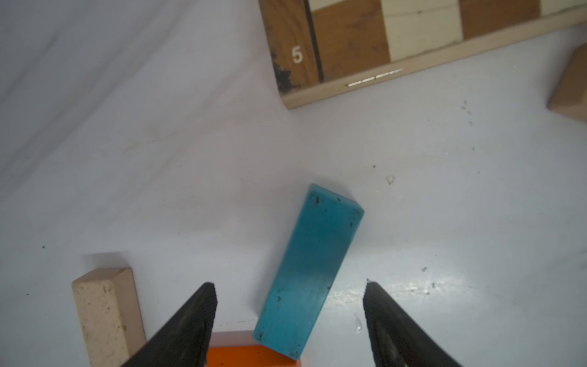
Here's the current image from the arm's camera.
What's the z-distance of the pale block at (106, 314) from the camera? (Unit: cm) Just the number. 12.6
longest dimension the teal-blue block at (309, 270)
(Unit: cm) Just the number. 9.1
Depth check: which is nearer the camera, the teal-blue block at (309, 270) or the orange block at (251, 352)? teal-blue block
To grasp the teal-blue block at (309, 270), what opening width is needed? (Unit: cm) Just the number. 2.9
